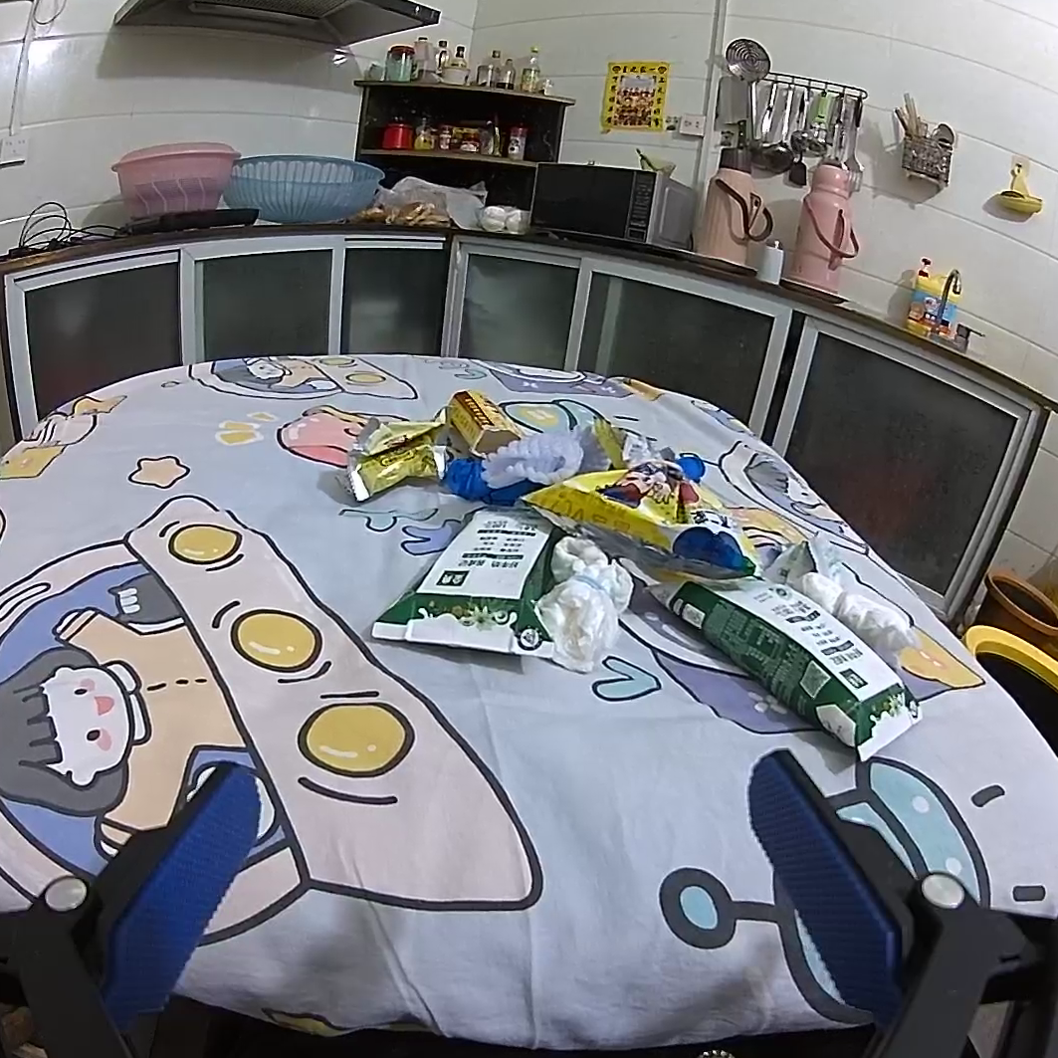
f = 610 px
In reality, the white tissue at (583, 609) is 4 centimeters wide.
